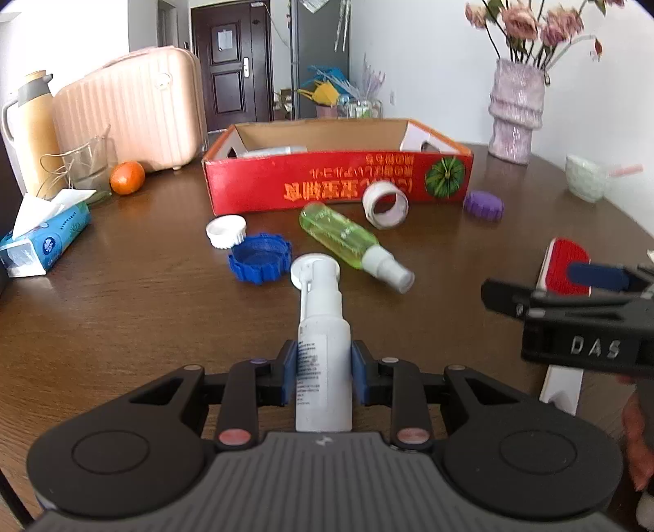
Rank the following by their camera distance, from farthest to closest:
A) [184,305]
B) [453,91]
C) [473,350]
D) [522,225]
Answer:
[453,91] → [522,225] → [184,305] → [473,350]

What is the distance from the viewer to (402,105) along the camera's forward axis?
1.597 meters

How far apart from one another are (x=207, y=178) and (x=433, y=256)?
25.5cm

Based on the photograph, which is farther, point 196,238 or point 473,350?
point 196,238

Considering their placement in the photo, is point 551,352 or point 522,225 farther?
point 522,225

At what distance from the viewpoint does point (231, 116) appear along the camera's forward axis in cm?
413.4

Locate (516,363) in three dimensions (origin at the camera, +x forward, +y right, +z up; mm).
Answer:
(181, 137, -65)

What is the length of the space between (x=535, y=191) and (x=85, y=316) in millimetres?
670

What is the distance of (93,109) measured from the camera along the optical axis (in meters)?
0.373

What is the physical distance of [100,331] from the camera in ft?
0.669

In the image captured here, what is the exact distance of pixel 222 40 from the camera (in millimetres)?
3333

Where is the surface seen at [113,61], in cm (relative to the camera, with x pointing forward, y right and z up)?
(39.2, -42.7, 42.6)

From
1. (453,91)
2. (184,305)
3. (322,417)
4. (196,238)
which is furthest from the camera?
(453,91)

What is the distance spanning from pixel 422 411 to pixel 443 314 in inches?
6.57

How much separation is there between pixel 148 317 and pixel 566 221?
0.544m

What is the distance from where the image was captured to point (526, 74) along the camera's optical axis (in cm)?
43.9

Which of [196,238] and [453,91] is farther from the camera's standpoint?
[453,91]

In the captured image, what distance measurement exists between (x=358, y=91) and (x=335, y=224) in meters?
2.599

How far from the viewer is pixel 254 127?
484mm

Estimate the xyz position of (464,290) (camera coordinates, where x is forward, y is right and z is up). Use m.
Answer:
(0.243, 0.120, -0.015)

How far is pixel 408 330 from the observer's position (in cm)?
21.1

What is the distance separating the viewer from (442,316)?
8.70 inches

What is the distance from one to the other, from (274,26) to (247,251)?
15.567 ft
